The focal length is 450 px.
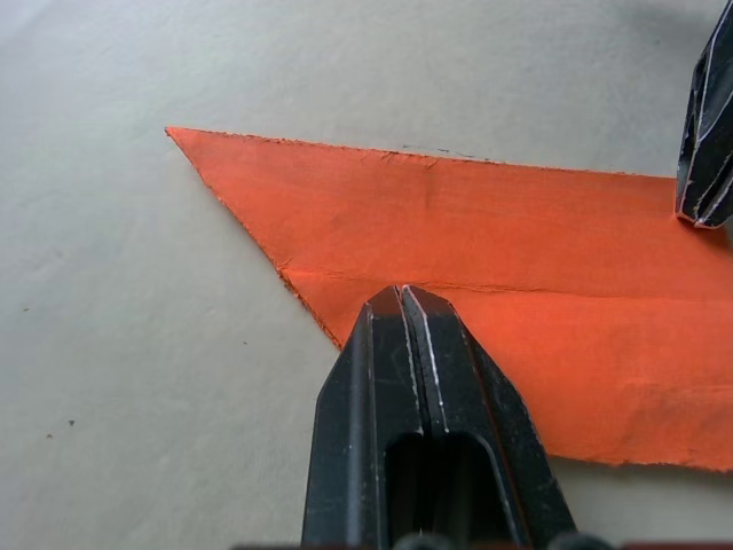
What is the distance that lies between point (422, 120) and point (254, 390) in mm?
88

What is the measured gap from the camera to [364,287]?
10.5 centimetres

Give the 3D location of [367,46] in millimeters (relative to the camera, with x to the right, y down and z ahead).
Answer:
(0, -75, 149)

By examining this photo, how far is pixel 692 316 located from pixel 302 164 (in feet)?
0.334

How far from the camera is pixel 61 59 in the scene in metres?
0.148

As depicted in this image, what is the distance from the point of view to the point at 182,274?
0.355ft

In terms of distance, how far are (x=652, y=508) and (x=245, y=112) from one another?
5.42 inches

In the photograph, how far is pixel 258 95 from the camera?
13.7cm

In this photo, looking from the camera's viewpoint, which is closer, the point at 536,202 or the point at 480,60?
the point at 536,202

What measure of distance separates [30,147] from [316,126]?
85mm

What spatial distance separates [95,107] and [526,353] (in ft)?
0.466

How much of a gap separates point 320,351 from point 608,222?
80 millimetres

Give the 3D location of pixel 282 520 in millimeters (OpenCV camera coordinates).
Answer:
(-16, 46, 84)

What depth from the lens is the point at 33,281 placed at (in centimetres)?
11.0

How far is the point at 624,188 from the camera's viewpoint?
0.120 meters

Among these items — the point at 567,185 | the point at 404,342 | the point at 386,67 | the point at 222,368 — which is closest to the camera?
the point at 404,342

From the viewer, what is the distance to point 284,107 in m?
0.134

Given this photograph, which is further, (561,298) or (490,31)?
(490,31)

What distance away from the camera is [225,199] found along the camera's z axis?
118 mm

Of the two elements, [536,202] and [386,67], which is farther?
[386,67]

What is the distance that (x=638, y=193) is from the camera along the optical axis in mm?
119

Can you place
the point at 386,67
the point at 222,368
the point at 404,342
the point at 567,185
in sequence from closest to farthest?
the point at 404,342 → the point at 222,368 → the point at 567,185 → the point at 386,67

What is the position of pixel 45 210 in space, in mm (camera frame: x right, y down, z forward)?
(-87, -17, 120)
